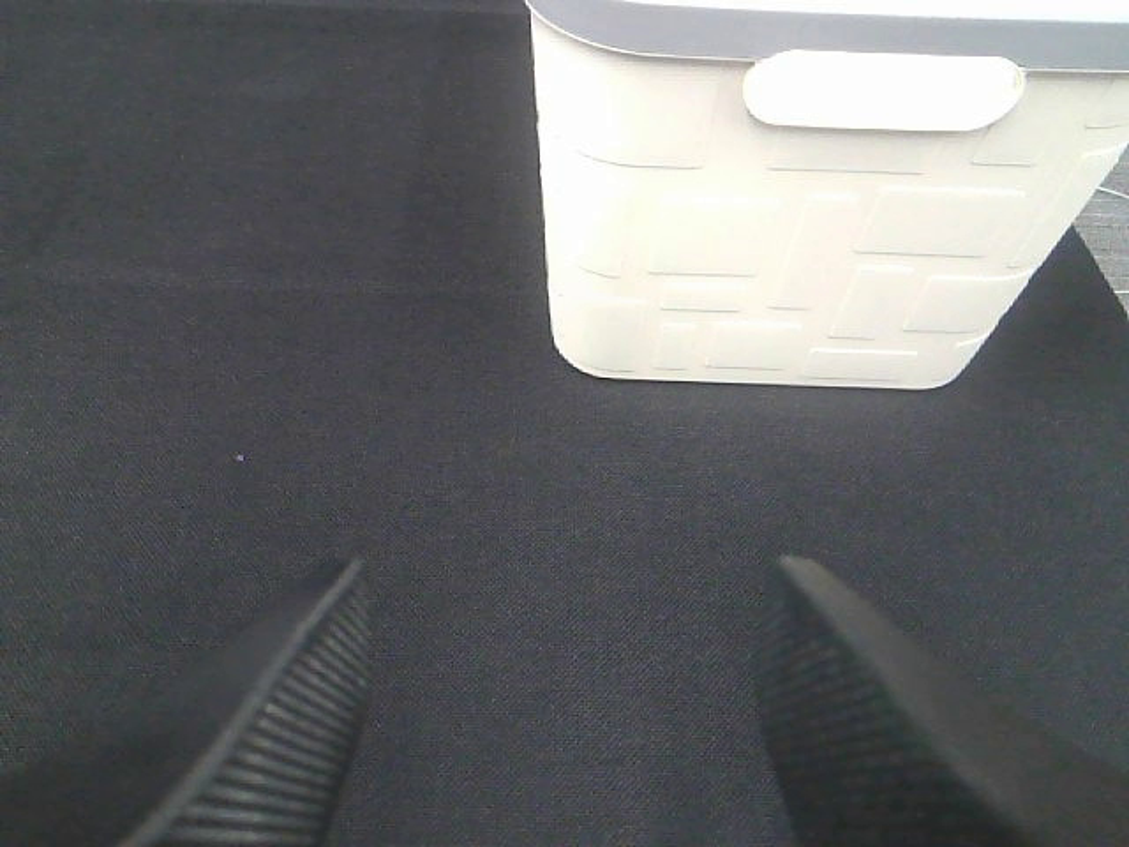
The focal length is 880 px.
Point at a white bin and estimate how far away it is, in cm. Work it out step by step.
Location: (775, 247)
Opposite edges: (542, 194), (1092, 194)
Span in pixels = 1092 - 542 = 550 px
Physical span ≈ 21.0 cm
Distance from the camera = focal length * physical span / span in pixels = 880 * 21.0 / 550 = 33.6 cm
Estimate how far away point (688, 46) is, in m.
0.289
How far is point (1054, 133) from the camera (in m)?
0.311
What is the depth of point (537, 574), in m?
0.378
